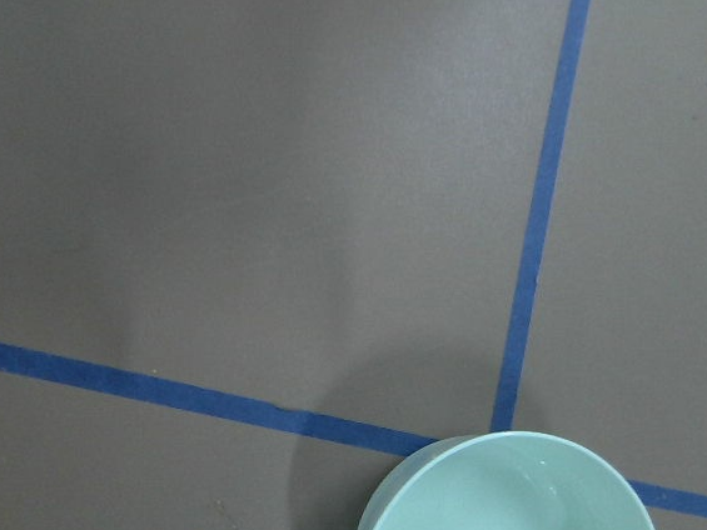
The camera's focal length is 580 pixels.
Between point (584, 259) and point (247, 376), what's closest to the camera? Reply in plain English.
Point (247, 376) sits closer.
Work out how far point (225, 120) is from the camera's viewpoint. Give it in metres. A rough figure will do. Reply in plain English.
That's 0.22 m.
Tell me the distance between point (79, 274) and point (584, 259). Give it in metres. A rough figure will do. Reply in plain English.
About 0.20 m.
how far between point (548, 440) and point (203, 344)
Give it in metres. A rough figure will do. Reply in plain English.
roughly 0.13 m
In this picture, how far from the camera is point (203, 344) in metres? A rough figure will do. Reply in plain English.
That's 0.22 m.
